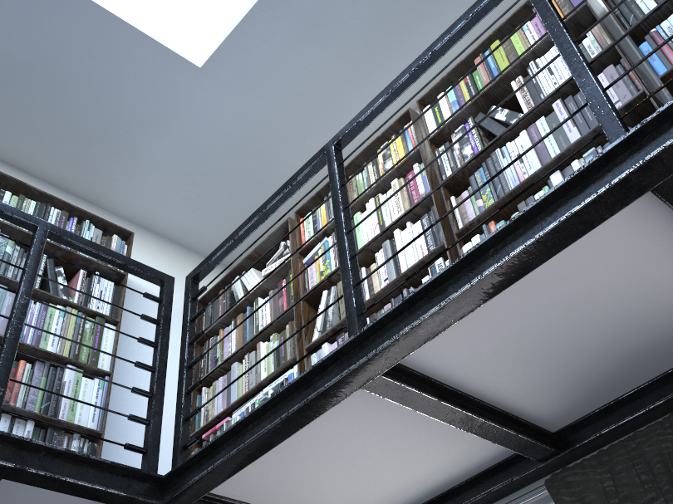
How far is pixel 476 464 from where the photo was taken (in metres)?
2.50

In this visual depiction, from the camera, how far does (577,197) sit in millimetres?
1566

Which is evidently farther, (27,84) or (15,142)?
(15,142)

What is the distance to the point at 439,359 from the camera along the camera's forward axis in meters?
2.02

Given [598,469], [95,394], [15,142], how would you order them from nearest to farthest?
[598,469] → [95,394] → [15,142]

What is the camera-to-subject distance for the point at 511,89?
302 cm

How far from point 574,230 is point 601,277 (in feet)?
1.03

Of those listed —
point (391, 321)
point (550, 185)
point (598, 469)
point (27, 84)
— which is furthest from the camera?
point (27, 84)

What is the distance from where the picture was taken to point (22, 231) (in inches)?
133

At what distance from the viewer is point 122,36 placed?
3.43 m

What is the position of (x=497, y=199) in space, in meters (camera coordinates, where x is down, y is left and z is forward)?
(-0.20, -0.60, 2.74)

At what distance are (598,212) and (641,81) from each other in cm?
111

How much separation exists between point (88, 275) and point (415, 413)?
2.06m

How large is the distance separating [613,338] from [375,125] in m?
2.21

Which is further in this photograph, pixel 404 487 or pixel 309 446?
pixel 404 487

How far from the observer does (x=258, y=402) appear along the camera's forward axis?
11.2 ft

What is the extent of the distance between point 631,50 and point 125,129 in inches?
97.5

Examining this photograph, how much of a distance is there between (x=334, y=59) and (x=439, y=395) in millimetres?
2059

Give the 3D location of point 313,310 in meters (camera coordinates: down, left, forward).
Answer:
(0.27, 0.11, 3.47)

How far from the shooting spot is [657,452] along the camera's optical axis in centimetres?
208

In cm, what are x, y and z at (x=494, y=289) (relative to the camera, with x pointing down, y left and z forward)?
(8, -36, 169)

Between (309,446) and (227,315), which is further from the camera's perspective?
(227,315)

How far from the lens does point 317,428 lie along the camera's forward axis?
223 centimetres
